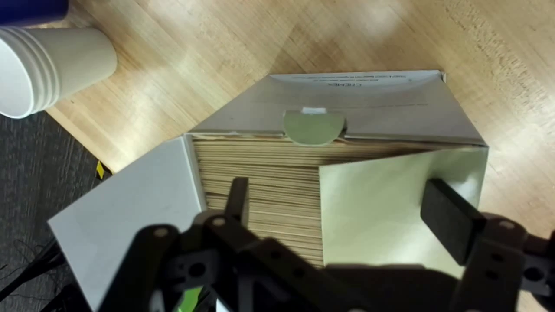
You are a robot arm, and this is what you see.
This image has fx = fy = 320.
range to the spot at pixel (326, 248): 19.3 centimetres
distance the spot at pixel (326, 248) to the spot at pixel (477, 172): 9.2 centimetres
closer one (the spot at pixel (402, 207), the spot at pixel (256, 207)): the spot at pixel (402, 207)
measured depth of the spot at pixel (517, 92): 26.1 centimetres
